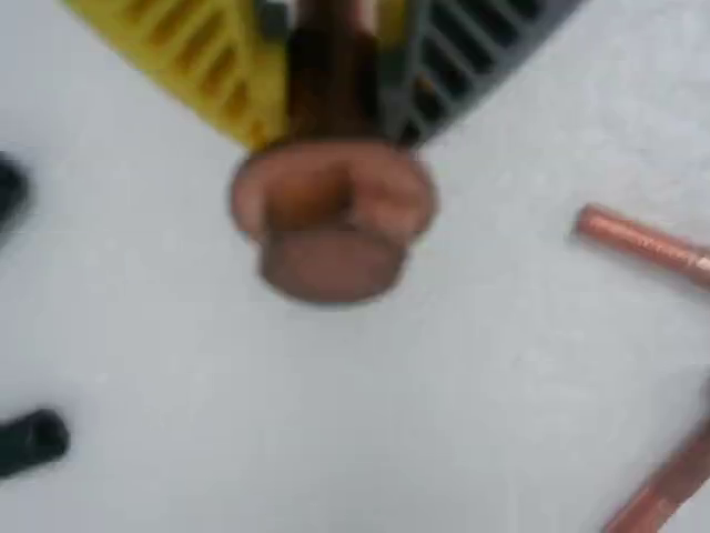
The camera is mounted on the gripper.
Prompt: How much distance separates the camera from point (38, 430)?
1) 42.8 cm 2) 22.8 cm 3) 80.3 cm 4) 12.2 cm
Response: 2) 22.8 cm

